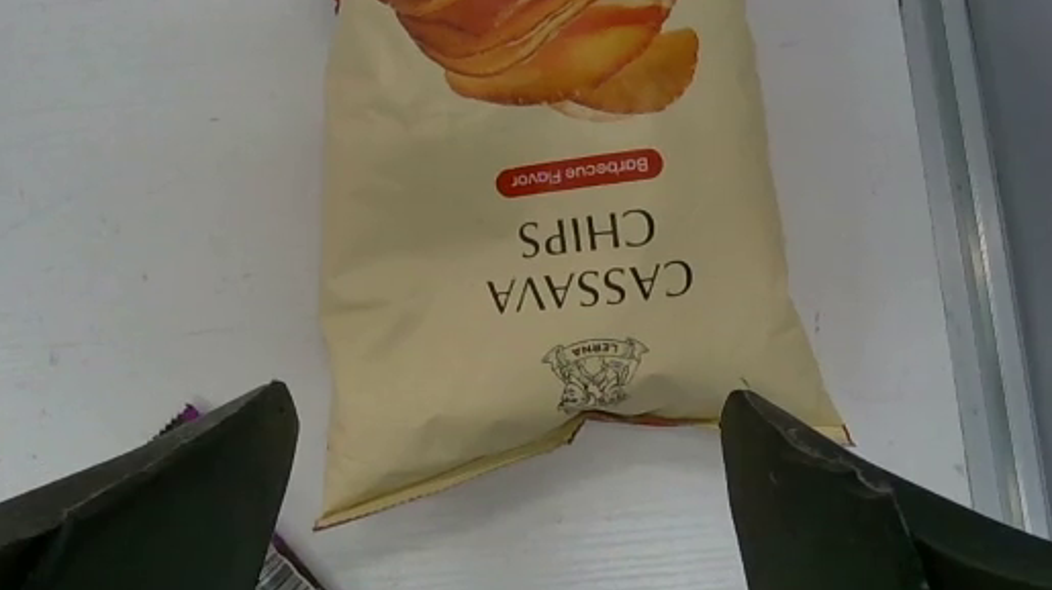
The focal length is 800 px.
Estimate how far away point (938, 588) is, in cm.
7.1
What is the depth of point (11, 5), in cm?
32.0
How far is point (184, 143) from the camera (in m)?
0.32
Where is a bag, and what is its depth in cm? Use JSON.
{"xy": [554, 248], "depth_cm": 24.6}
